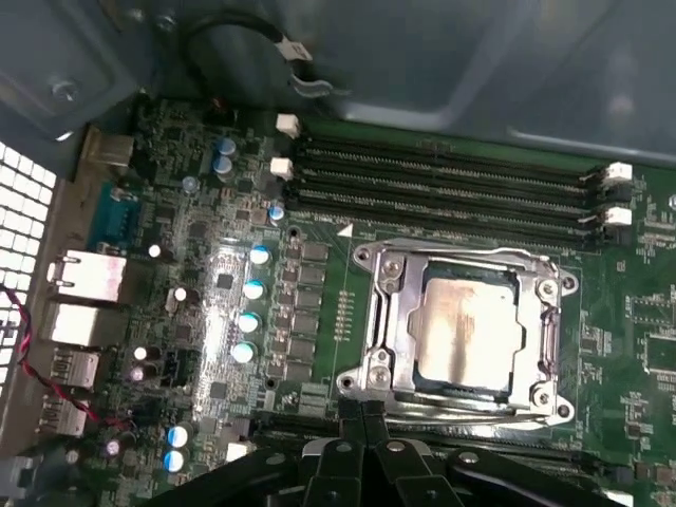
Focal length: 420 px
Question: Tell me how far it is between the spot at pixel (282, 260) and the spot at pixel (127, 58). In meters, please.
Answer: approx. 0.094 meters

Question: Is it the case that the spot at pixel (485, 464) lies farther from the camera than the spot at pixel (228, 170)? True or false?
Answer: false

Question: Please tell me the depth of the spot at pixel (353, 44) as seen from the camera. In meters, please.
Answer: approx. 0.153 meters

Question: I want to know how far the spot at pixel (282, 260) is from the camera. In meters, please.
Answer: approx. 0.185 meters

Question: Which of the spot at pixel (127, 58) or the spot at pixel (616, 359) is the shorter distance from the camera?
Answer: the spot at pixel (127, 58)

Question: quick q: the spot at pixel (59, 57) under 0.05 meters from the cam? True or false?
Answer: false

